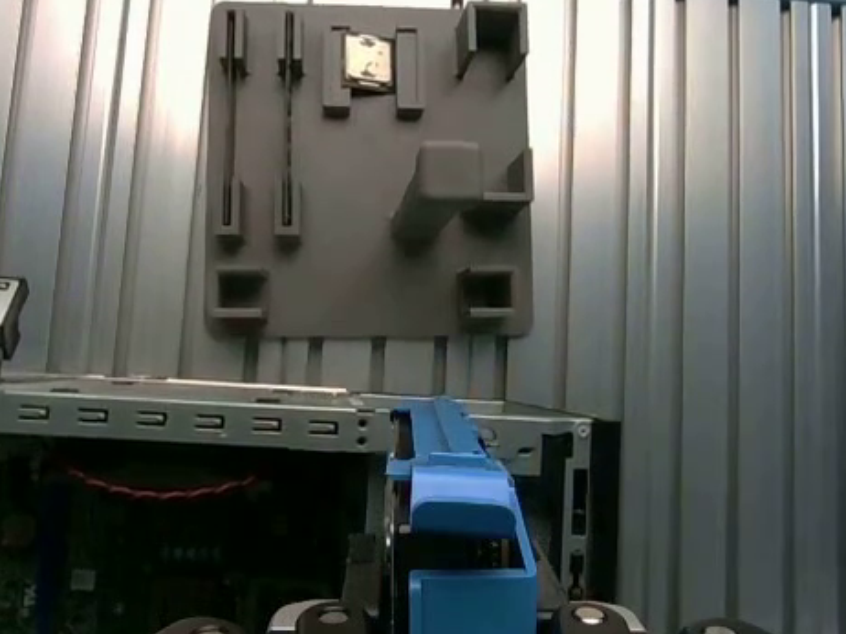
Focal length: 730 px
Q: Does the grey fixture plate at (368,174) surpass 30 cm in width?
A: No
